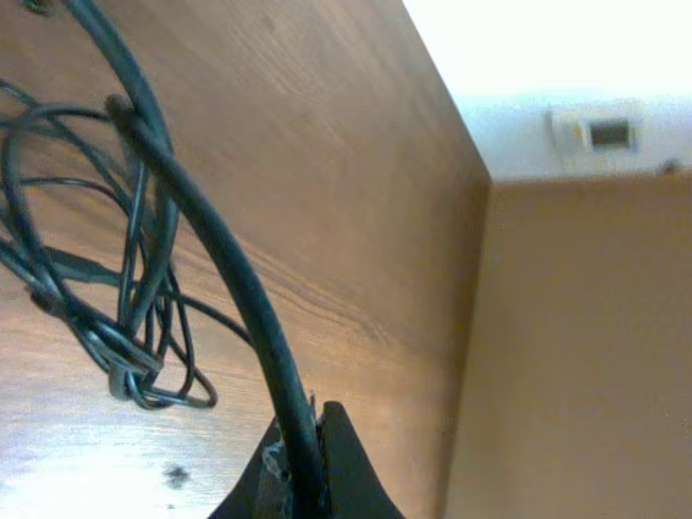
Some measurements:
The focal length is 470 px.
1. What's the camera's distance to point [428, 81]? Report lengths in cm. Round it. Digits only.
69
2. Which would the camera see as farther away: point [28, 196] or point [599, 129]?
point [599, 129]
3. Give the depth of point [315, 427] relative to the camera. Report lengths in cm. Round it. Digits only.
8
